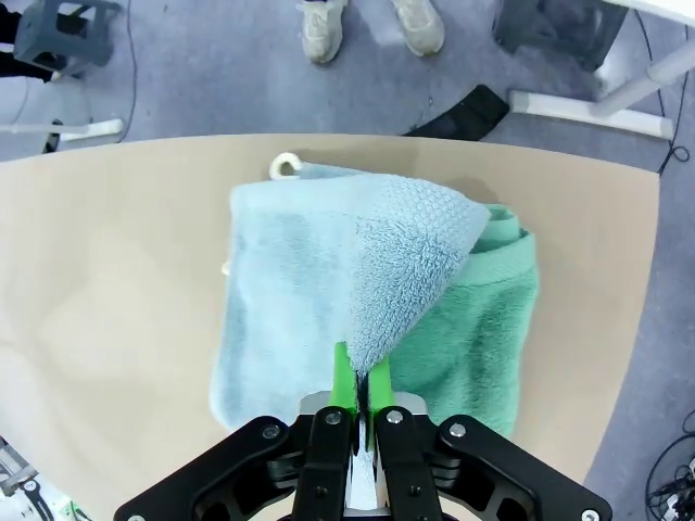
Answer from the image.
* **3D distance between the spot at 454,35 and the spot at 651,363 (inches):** 46.3
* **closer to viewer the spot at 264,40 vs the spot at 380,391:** spot at 380,391
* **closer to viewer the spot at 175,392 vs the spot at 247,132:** spot at 175,392
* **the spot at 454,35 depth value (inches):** 38.4
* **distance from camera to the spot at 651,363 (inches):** 37.9
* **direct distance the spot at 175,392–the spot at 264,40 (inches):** 47.6
